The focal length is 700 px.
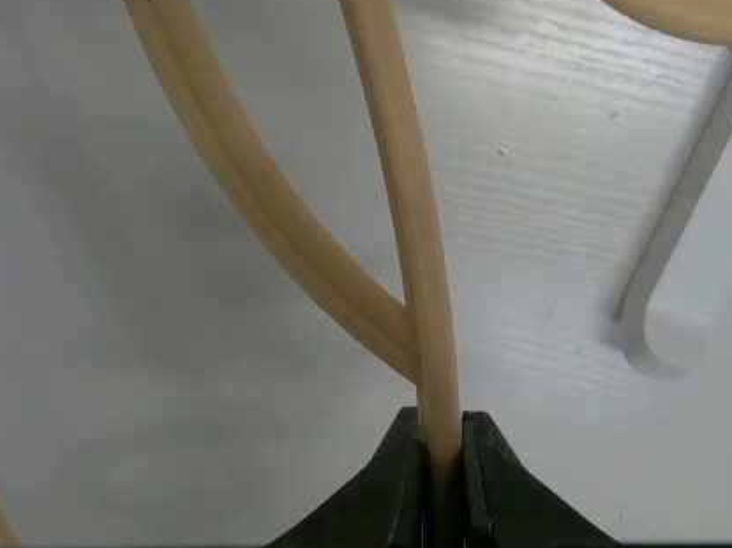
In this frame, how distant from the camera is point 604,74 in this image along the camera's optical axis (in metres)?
0.236

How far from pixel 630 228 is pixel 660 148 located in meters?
0.031

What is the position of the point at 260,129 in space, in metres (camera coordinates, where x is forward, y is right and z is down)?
(0.246, -0.035, -0.049)

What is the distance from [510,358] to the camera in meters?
0.274

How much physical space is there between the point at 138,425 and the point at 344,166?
0.443 feet

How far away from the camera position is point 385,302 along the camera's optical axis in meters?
0.117

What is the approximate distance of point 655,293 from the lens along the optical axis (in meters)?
0.243

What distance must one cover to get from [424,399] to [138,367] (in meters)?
0.191

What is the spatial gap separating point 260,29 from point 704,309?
0.601ft

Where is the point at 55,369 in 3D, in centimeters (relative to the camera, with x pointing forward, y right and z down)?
(28.0, -11.8, 3.7)

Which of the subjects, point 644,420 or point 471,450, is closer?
point 471,450

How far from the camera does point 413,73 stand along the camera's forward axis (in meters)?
0.238

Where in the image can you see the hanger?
(392,154)

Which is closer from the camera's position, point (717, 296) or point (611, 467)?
point (717, 296)

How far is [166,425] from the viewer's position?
28.8 centimetres

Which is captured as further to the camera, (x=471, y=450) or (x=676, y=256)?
(x=676, y=256)

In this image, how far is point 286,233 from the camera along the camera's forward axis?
117 mm

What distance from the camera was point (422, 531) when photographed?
0.109 metres
